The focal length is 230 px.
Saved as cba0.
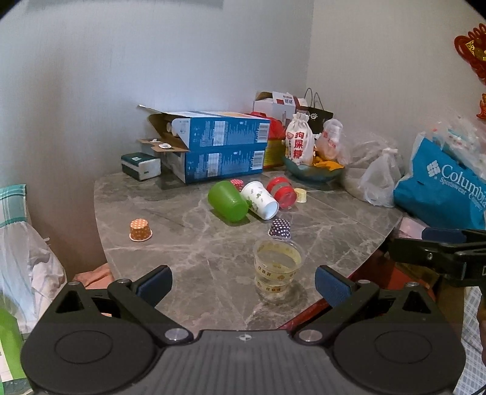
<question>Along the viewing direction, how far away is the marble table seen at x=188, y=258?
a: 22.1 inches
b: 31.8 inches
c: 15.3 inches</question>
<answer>c: 15.3 inches</answer>
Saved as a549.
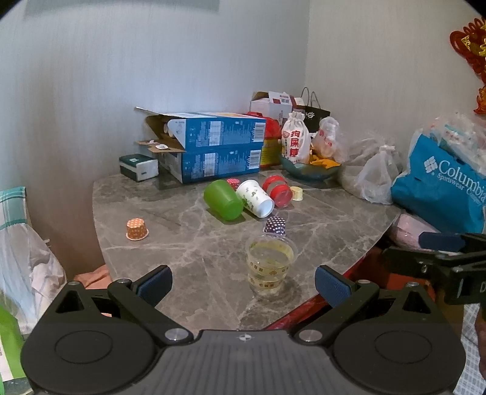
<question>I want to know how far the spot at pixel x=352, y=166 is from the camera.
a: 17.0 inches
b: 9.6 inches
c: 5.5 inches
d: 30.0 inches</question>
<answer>d: 30.0 inches</answer>
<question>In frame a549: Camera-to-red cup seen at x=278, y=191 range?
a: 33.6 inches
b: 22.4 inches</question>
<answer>b: 22.4 inches</answer>
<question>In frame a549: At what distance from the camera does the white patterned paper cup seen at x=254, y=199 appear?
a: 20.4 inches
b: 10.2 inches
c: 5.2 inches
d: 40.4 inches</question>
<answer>a: 20.4 inches</answer>
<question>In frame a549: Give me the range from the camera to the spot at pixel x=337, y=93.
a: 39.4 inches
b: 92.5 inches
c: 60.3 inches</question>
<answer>a: 39.4 inches</answer>
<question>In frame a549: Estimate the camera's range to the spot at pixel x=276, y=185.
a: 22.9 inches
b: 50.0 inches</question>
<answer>a: 22.9 inches</answer>
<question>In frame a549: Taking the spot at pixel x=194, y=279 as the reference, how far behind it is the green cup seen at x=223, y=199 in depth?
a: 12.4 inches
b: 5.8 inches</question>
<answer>b: 5.8 inches</answer>
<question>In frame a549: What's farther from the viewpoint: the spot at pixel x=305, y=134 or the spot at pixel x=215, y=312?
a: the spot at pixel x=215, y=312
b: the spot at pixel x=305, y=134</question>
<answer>b: the spot at pixel x=305, y=134</answer>
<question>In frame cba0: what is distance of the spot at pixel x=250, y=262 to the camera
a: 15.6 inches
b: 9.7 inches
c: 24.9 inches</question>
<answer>a: 15.6 inches</answer>
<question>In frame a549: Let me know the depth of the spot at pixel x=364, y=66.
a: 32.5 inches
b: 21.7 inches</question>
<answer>a: 32.5 inches</answer>
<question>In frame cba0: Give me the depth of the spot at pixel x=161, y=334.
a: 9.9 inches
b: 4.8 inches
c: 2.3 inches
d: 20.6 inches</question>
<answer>c: 2.3 inches</answer>
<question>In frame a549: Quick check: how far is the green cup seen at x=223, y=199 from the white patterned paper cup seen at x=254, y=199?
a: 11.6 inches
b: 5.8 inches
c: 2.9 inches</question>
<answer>c: 2.9 inches</answer>
